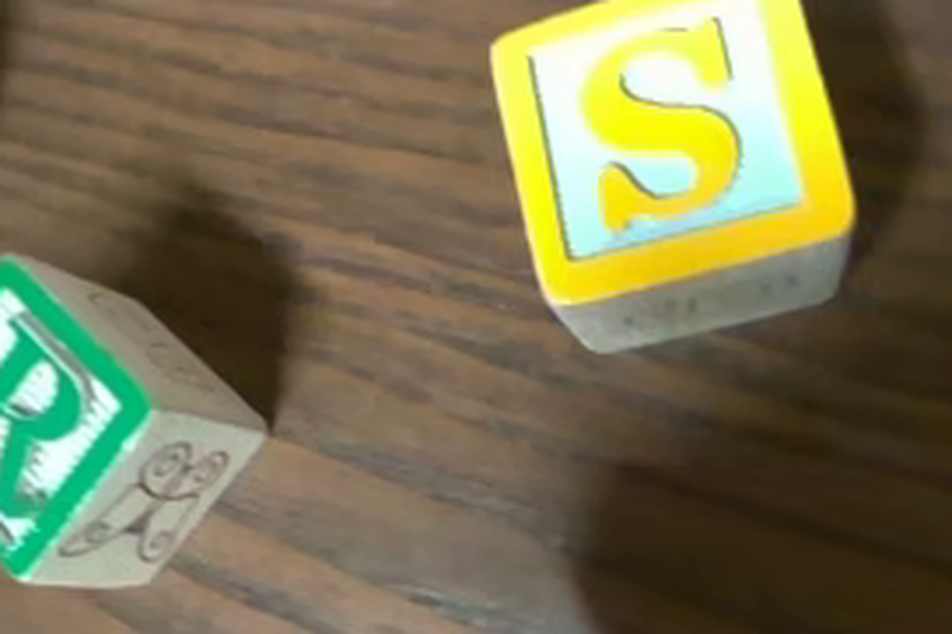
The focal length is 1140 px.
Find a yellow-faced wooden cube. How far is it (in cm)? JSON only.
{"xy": [673, 141], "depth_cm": 11.1}
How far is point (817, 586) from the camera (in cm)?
12.9
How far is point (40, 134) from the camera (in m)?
0.174
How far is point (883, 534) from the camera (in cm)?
12.7
